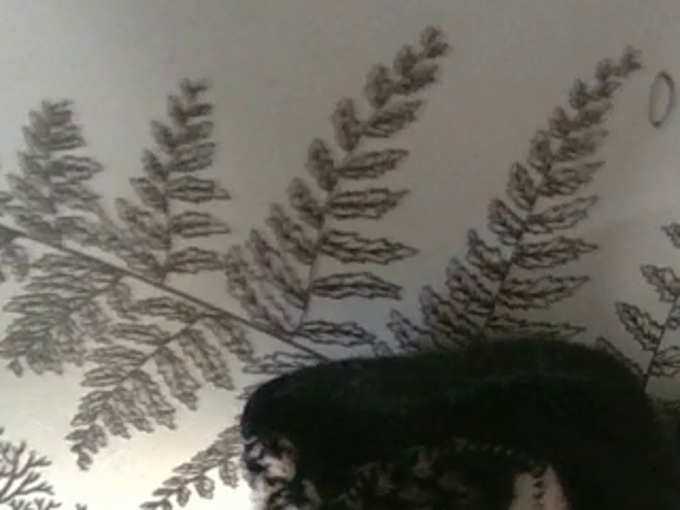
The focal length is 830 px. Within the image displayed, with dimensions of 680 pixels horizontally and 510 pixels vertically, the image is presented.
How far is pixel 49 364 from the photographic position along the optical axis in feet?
0.287

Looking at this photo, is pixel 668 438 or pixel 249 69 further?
pixel 668 438

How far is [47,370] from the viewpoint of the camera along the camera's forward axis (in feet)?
0.289

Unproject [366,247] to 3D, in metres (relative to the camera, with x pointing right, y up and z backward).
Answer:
(0.003, 0.001, -0.083)

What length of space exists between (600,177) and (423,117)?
0.019 meters

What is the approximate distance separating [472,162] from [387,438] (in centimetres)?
3.0

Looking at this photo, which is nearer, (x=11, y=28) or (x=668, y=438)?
(x=11, y=28)

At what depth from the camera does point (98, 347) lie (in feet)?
0.285

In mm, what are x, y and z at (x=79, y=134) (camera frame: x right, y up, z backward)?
(-23, 11, -75)

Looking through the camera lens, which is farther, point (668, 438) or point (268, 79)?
point (668, 438)

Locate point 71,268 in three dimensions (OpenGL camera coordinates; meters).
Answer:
(-0.026, -0.001, -0.082)

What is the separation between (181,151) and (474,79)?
2.7 cm

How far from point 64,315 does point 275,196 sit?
0.025 meters

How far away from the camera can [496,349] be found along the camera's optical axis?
90 mm

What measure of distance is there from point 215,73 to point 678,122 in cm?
4.3

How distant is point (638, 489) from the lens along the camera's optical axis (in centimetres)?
9.2

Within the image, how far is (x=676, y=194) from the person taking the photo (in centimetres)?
8.3

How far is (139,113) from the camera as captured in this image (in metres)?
0.075

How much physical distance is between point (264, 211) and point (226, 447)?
3.1 cm

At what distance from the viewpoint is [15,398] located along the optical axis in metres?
0.090

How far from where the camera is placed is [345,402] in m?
0.086
